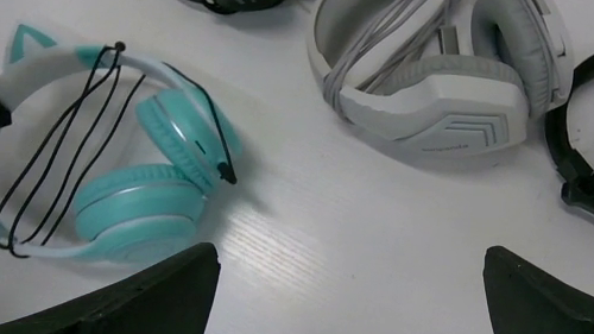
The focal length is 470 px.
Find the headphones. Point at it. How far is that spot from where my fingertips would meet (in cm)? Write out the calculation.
Where the fingertips would meet: at (348, 255), depth: about 14.9 cm
Headphones: at (449, 104), depth: about 33.3 cm
Ahead = object depth - fingertip depth = 33.3 - 14.9 = 18.4 cm
Right of the fingertips: about 6.5 cm
Down from the fingertips: about -8.4 cm
Straight-line distance = sqrt(ahead^2 + right^2 + down^2) = sqrt(18.4^2 + 6.5^2 + (-8.4)^2) = 21.2 cm
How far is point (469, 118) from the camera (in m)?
0.34
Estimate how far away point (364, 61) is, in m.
0.43
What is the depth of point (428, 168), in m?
0.41
